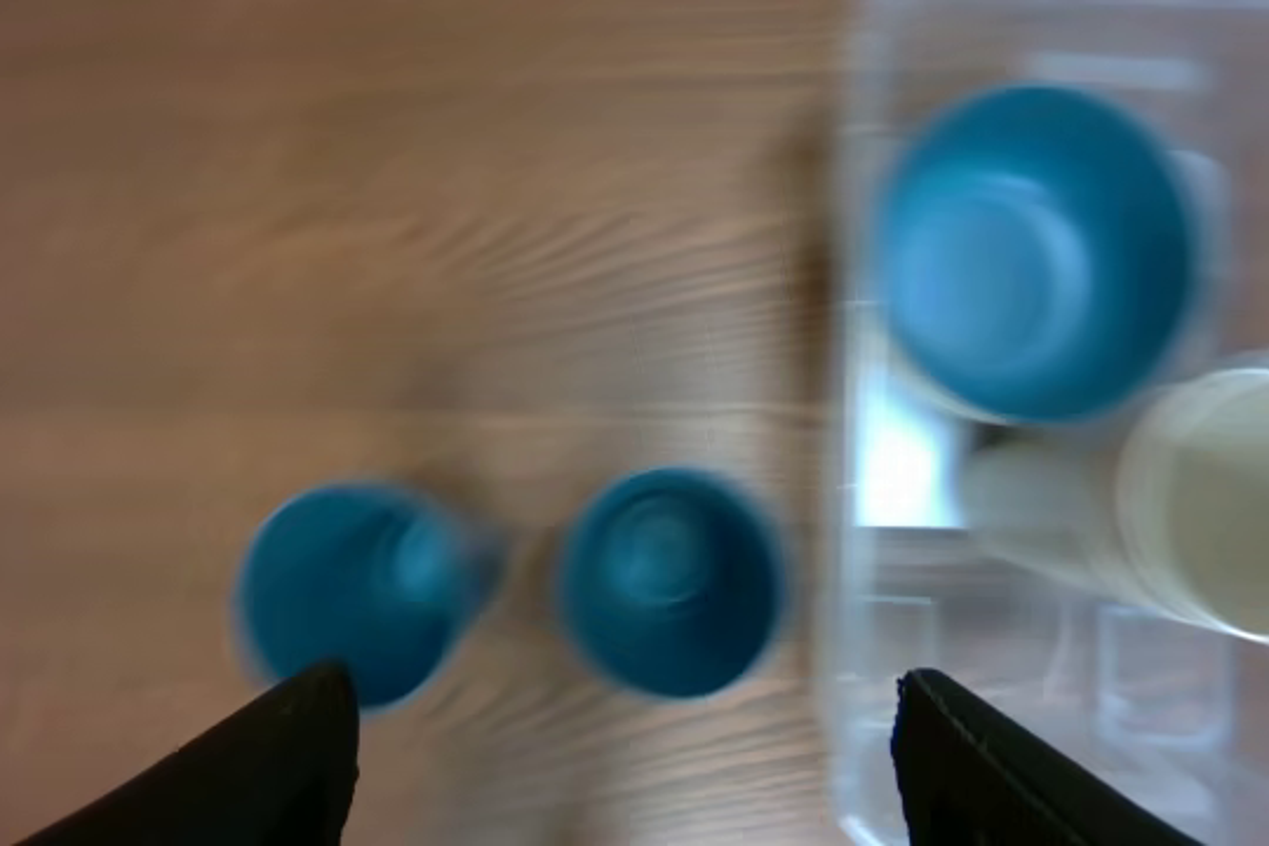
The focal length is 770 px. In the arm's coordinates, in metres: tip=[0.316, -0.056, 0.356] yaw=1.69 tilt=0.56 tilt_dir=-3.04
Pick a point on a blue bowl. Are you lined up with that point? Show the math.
Blue bowl: pixel (1039, 222)
Spot straight below the gripper: (625, 546)
Offset right in the picture ≈ 0.234 m
Offset up in the picture ≈ 0.186 m
Picture right, in the arm's axes = (cos(yaw), sin(yaw)) = (cos(1.69), sin(1.69)) = (-0.119, 0.993)
Picture up, in the arm's axes = (-sin(yaw), cos(yaw)) = (-0.993, -0.119)
Move = offset right × picture right + offset up × picture up = 0.234 × (-0.119, 0.993) + 0.186 × (-0.993, -0.119) = (-0.213, 0.210) m
New position = tip + move = (0.316, -0.056) + (-0.213, 0.210) = (0.103, 0.154) m
Distance to move = √((-0.213)² + 0.210²) = 0.299 m
Lined up (within 0.02 m)? 0.299 ≥ 0.02, so no
